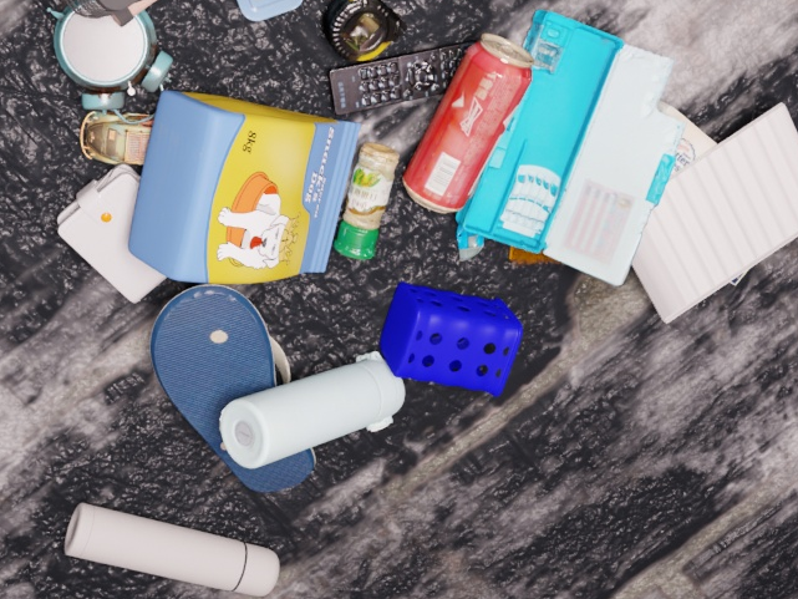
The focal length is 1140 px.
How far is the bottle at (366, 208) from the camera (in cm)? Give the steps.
Opposite edges: (380, 144), (352, 258)
Real span parallel to the image plane: about 11.5 cm
Apparent span = sqrt((380 - 352)^2 + (258 - 144)^2) = 117 px
Depth = focal length * real span / apparent span = 1140 * 11.5 / 117 = 112.1 cm
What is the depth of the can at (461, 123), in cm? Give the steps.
Opposite edges: (511, 41), (422, 206)
Real span parallel to the image plane: about 17.8 cm
Apparent span = sqrt((511 - 422)^2 + (206 - 41)^2) = 187 px
Depth = focal length * real span / apparent span = 1140 * 17.8 / 187 = 108.5 cm
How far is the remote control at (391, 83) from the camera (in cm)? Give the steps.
Opposite edges: (329, 73), (472, 43)
Real span parallel to the image plane: about 13.9 cm
Apparent span = sqrt((472 - 329)^2 + (73 - 43)^2) = 146 px
Depth = focal length * real span / apparent span = 1140 * 13.9 / 146 = 108.5 cm
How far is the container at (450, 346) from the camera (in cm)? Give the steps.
Opposite edges: (383, 326), (517, 351)
Real span parallel to the image plane: about 13.8 cm
Apparent span = sqrt((517 - 383)^2 + (351 - 326)^2) = 136 px
Depth = focal length * real span / apparent span = 1140 * 13.8 / 136 = 115.7 cm
